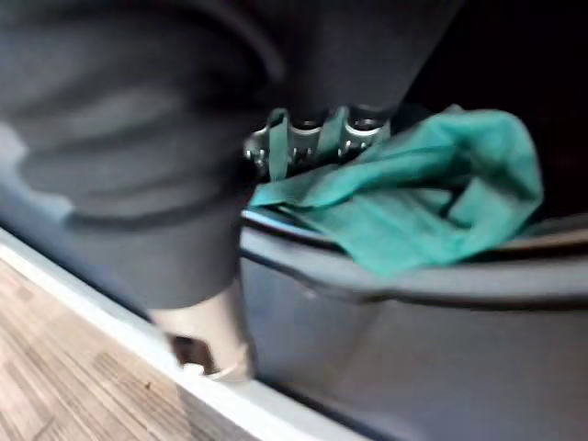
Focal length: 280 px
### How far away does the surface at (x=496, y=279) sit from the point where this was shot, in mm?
70

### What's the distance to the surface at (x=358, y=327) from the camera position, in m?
0.085

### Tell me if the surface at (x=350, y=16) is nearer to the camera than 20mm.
no

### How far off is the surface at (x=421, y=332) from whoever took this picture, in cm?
7.9

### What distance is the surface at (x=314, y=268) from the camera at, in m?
0.090

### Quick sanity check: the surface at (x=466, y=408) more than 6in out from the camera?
no

